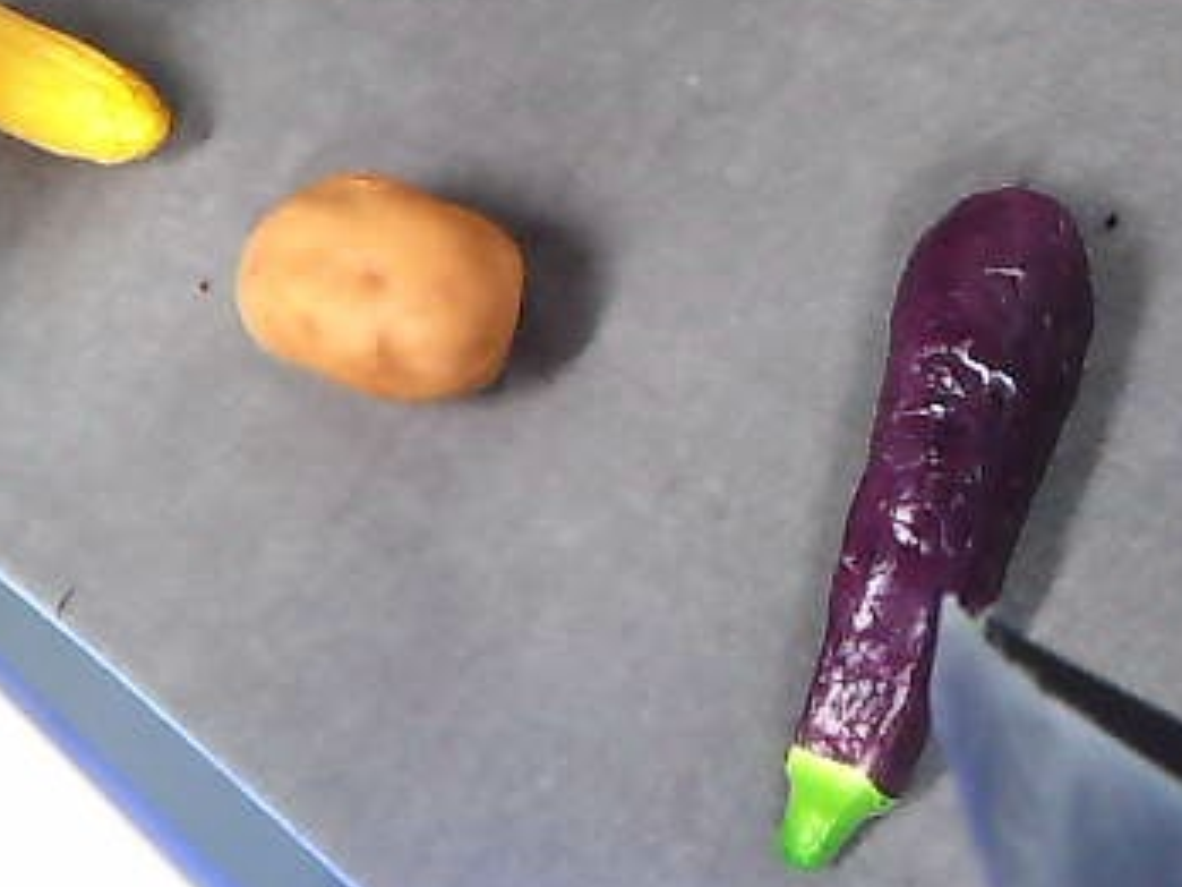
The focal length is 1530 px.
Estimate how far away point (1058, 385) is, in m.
0.359
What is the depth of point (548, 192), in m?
0.465
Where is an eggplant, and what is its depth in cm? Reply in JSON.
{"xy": [945, 477], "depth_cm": 35.1}
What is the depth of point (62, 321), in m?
0.537
